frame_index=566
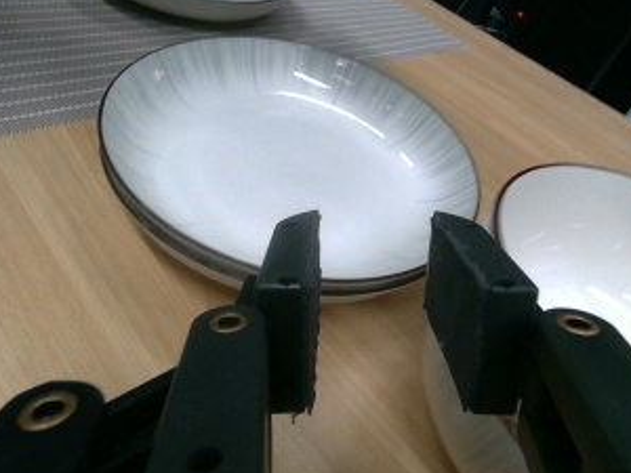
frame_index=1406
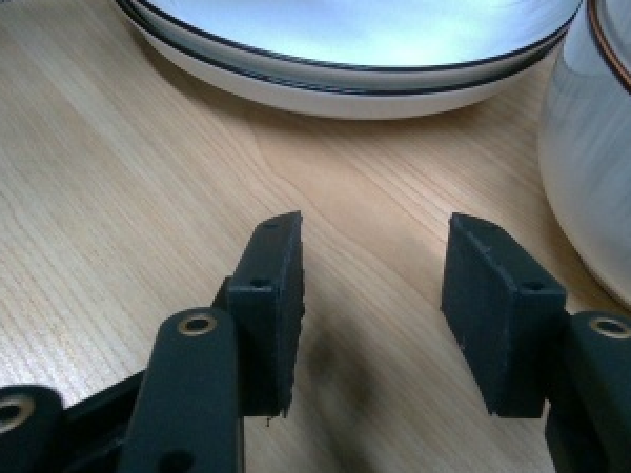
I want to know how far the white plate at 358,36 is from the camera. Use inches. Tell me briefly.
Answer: 7.2 in or so.
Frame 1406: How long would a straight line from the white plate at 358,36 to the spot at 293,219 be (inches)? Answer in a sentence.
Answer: I get 4.6 in.
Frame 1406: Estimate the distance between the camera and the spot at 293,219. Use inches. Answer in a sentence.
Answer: I'd estimate 3.8 in.
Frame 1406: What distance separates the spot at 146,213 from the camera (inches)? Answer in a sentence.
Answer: It's about 5.4 in away.
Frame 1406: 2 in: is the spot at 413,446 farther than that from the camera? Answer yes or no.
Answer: yes
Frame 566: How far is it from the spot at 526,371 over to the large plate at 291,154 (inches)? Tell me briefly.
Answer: Straight line: 7.9 in.
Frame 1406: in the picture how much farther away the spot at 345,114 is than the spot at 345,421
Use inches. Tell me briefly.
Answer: by 1.2 in
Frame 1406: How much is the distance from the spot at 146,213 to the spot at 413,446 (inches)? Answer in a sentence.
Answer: It comes to 3.8 in.
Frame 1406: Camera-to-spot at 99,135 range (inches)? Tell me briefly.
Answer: 6.0 in or so.
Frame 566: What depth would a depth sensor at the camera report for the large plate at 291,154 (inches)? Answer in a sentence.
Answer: I'd say 10.0 in.
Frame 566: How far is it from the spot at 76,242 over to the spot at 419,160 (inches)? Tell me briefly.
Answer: Close to 7.0 in.
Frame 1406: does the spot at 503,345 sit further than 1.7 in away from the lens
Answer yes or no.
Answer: yes
